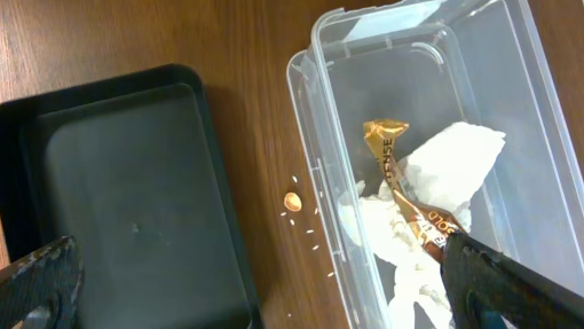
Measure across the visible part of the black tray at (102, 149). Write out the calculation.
Real size ≈ 19.2 cm
Edges: (7, 243), (229, 192)
Apparent size = √((229 − 7)² + (243 − 192)²) = 228 px
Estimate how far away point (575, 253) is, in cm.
31.2
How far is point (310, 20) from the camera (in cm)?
39.4
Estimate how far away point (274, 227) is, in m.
0.37
